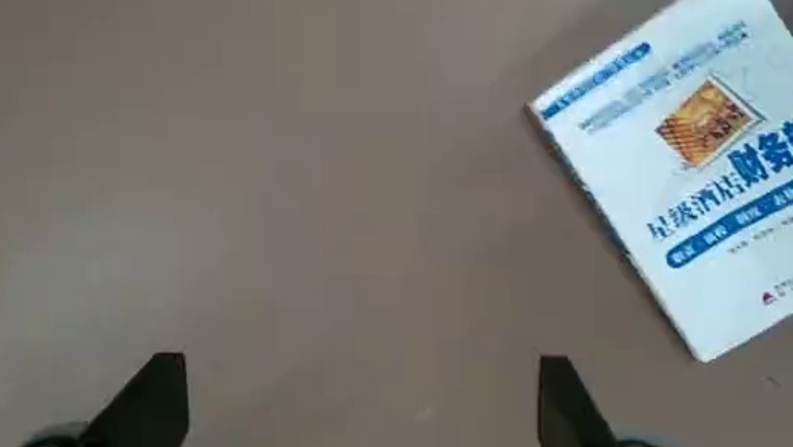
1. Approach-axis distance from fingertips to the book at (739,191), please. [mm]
Looks like 279 millimetres.
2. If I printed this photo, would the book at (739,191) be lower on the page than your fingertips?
No.
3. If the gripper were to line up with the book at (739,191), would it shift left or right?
I'd say right.
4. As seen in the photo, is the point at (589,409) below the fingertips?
Yes.
